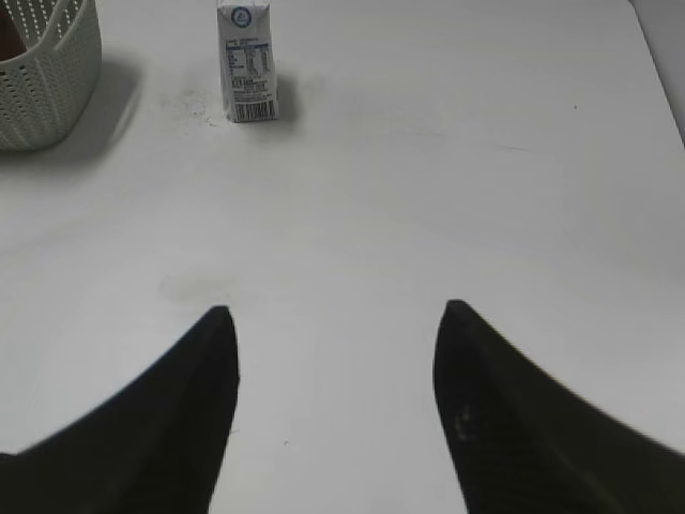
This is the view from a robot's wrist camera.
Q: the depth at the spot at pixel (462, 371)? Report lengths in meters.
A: approx. 0.099 metres
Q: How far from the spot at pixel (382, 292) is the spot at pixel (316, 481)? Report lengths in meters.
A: approx. 0.121 metres
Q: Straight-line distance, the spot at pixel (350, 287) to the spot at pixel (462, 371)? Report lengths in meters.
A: approx. 0.248 metres
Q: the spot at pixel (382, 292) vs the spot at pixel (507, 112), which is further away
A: the spot at pixel (507, 112)
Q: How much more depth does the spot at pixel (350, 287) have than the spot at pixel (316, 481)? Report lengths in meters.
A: approx. 0.071 metres
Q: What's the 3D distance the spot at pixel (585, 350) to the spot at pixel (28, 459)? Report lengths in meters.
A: approx. 0.329 metres
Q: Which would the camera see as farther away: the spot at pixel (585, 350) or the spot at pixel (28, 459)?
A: the spot at pixel (585, 350)
